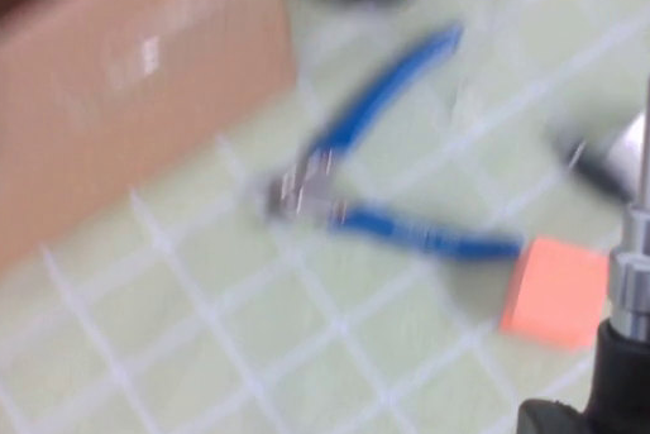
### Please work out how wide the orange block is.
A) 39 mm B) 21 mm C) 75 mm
A

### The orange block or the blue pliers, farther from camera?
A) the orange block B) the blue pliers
B

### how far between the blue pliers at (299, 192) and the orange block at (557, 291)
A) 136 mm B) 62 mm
A

